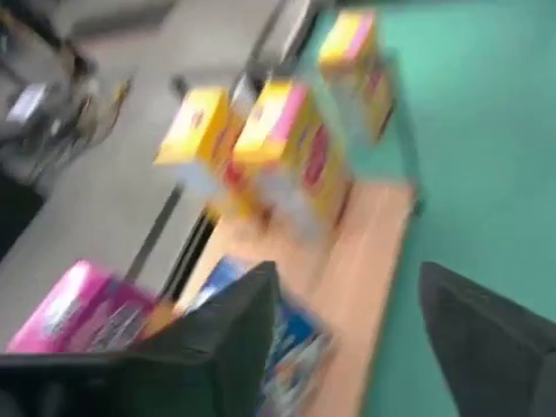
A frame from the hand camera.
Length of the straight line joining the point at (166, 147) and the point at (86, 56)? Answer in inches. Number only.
148.3
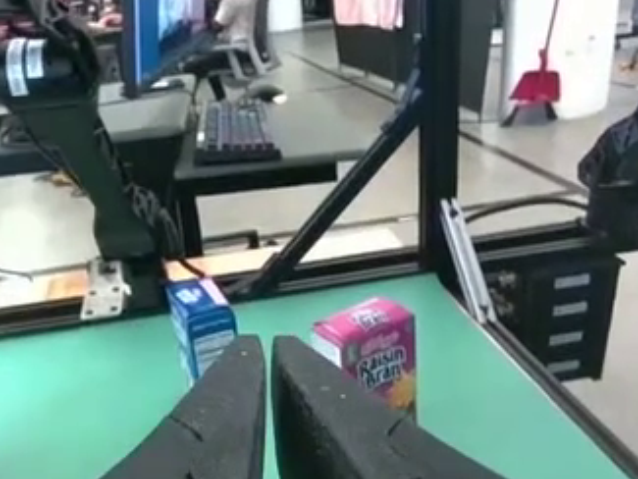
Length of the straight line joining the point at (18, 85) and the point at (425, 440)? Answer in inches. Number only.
19.4
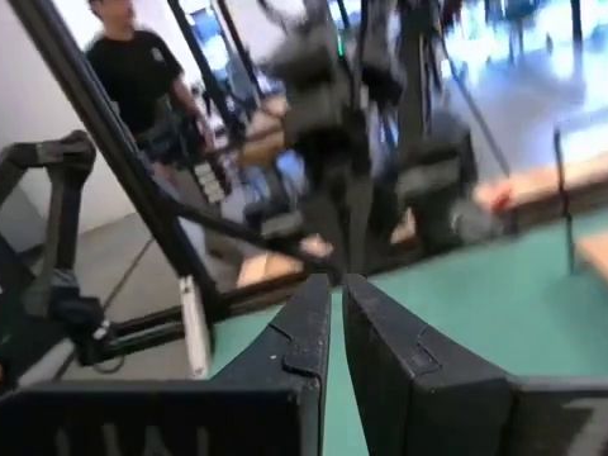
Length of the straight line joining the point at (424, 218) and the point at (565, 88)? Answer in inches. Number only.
120.6
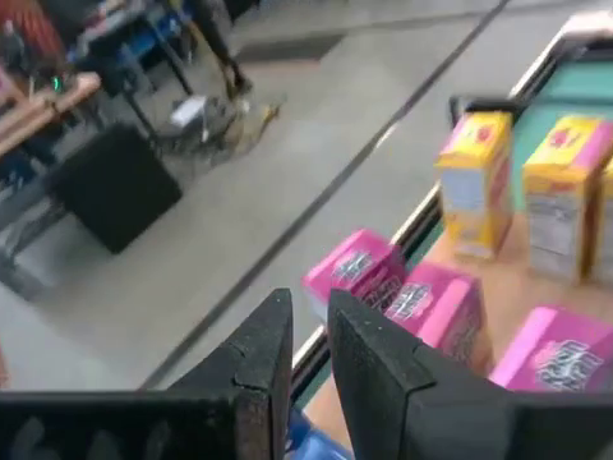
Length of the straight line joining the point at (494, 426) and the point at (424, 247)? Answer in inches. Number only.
18.7
